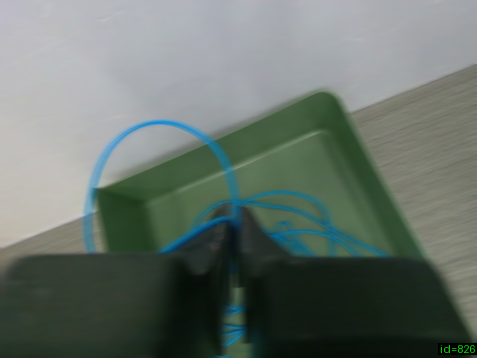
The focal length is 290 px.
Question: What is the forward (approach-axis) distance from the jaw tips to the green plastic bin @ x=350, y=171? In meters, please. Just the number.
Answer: 0.078

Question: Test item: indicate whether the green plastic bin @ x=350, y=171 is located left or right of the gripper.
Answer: right

